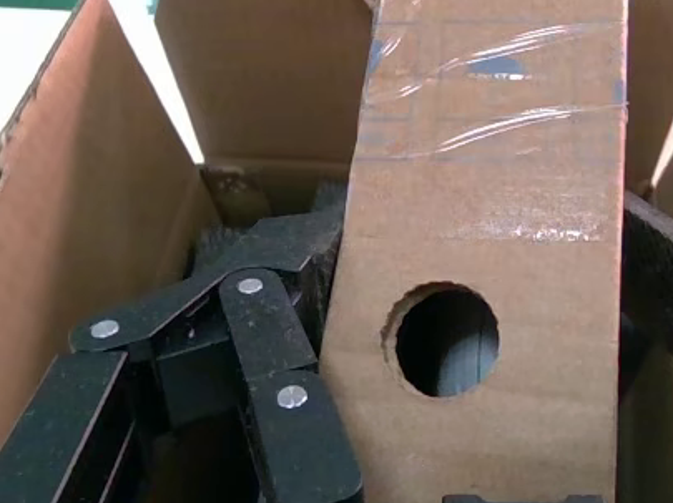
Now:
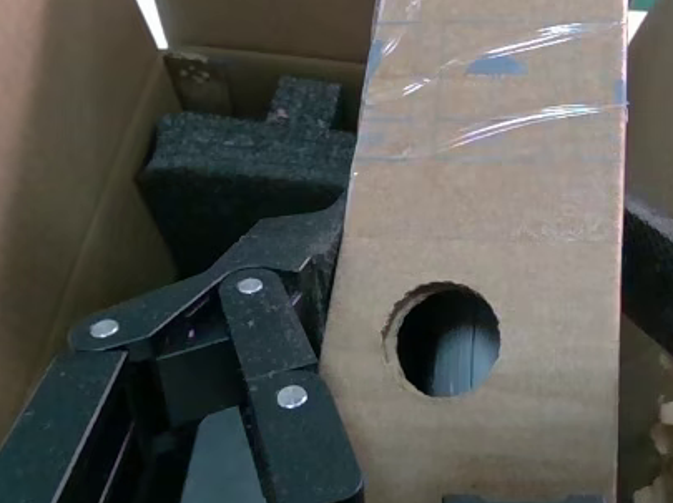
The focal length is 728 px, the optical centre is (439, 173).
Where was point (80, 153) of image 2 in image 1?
[113, 283]
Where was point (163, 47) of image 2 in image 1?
[199, 161]
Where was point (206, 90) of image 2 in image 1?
[245, 199]
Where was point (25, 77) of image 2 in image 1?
[52, 214]
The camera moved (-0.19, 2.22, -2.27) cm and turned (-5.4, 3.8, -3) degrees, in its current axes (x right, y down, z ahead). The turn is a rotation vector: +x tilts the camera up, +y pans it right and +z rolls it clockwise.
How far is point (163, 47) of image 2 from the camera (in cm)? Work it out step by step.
In image 1: (199, 161)
Lens distortion: small
Without the rotation = (199, 161) rotated by (5.4, -3.8, 3) degrees = (145, 77)
Disparity in y = 77 - 47 = 30 px
Pixels from centre = 77 - 173 = -96 px
Depth = (focal length * move down - pixels from centre * move ahead) / disparity = (728 * 2.22 - (-96) * (-2.27)) / 30 = (1616.16 - 217.92) / 30 = 1398.24 / 30 = 46.6 cm
